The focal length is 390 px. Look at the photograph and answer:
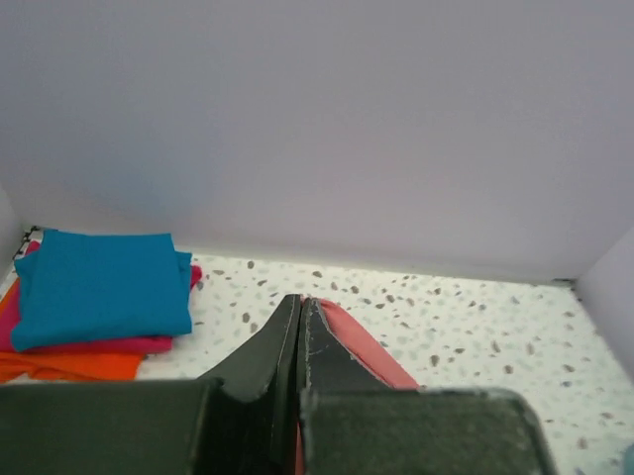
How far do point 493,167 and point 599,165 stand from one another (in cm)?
19.8

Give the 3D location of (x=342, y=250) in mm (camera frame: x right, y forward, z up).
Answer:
(38, 784, -21)

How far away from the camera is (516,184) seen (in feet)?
2.291

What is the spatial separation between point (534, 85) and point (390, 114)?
216mm

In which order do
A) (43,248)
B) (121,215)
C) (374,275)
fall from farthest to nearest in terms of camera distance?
(374,275)
(121,215)
(43,248)

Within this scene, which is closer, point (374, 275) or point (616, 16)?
point (616, 16)

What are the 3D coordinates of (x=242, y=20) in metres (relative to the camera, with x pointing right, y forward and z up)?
(-0.102, 0.481, 0.277)

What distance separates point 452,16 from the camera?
0.495m

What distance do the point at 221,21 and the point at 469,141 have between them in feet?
1.345

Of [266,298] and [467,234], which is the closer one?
[266,298]

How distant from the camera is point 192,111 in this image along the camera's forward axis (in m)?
0.559

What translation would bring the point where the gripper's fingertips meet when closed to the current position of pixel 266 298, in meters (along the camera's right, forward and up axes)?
(-0.091, 0.531, -0.077)

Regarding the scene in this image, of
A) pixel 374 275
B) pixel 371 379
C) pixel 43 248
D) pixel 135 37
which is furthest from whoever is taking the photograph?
pixel 374 275

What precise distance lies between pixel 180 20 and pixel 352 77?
0.232m

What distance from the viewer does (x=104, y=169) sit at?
0.617 metres

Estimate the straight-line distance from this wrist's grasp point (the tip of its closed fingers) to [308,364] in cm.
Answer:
6.6

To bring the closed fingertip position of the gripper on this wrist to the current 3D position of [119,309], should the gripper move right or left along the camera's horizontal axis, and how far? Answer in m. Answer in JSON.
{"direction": "left", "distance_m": 0.270}

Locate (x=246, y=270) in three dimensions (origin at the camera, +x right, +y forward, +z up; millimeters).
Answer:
(-143, 714, -55)

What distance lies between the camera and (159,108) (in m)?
0.552

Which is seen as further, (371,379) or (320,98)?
(320,98)

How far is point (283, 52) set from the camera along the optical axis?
0.512 metres

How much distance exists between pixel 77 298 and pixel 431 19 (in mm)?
602

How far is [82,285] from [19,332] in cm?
9.2

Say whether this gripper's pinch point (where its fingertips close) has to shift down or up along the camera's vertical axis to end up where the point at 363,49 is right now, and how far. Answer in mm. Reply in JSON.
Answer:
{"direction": "up", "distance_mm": 281}

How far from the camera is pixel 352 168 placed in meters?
0.648

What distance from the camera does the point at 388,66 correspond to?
1.753 ft

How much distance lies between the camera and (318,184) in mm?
665
